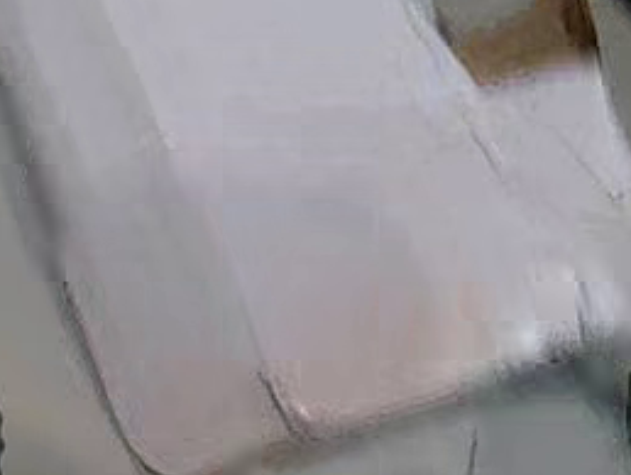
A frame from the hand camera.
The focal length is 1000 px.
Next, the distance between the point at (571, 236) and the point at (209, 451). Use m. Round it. 0.07
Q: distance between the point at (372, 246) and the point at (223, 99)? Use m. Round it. 0.03
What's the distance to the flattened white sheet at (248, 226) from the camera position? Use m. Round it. 0.13
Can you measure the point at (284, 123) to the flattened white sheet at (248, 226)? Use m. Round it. 0.02
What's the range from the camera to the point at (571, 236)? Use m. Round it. 0.15
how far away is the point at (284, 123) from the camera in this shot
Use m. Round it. 0.14
